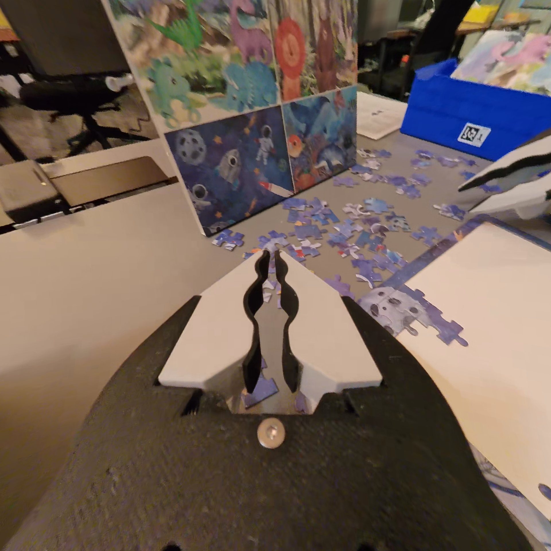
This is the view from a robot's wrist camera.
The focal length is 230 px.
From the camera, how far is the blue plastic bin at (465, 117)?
Approximately 0.422 metres.
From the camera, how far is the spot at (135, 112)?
Approximately 2.514 metres.
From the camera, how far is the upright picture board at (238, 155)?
Approximately 0.269 metres.
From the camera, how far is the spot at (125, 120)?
Approximately 2.367 metres.
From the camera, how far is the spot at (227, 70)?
Approximately 0.232 metres.
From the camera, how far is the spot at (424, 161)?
Approximately 0.426 metres.
